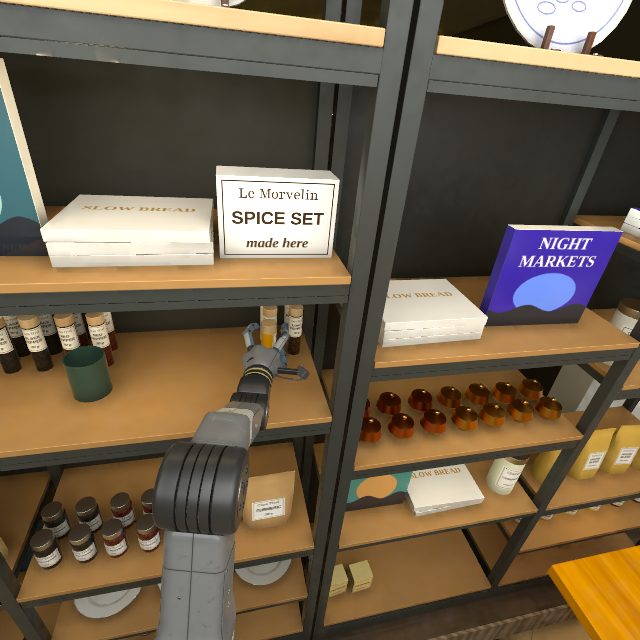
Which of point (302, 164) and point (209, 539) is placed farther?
point (302, 164)

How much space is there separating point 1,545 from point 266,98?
1.24 meters

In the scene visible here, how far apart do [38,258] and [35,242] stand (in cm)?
2.5

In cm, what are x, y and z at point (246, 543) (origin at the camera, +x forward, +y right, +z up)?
(109.8, -20.2, -61.3)

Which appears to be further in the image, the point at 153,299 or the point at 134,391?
the point at 134,391

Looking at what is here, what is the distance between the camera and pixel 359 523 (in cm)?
120.2

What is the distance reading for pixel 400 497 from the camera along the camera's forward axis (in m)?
1.25

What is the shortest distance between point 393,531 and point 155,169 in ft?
3.80

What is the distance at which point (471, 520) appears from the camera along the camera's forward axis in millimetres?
1241

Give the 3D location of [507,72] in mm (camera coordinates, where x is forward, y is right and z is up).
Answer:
(562, 264, 348)

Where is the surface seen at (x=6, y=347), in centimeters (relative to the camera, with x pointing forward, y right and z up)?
(85.0, -66.6, -5.8)

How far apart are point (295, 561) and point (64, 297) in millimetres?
1161

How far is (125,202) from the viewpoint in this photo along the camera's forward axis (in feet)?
2.37

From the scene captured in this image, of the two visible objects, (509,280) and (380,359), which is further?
(509,280)

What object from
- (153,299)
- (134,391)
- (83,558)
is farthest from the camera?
(83,558)

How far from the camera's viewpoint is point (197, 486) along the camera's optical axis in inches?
15.76

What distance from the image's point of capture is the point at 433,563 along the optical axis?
5.270 feet

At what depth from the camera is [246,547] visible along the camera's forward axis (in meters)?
1.09

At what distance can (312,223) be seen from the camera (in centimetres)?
69.5

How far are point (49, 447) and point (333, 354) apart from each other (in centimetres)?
75.1

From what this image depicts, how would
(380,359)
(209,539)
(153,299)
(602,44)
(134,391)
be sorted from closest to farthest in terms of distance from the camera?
1. (209,539)
2. (153,299)
3. (380,359)
4. (134,391)
5. (602,44)

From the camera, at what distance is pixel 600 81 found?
0.60 metres

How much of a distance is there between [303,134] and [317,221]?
31.0 centimetres
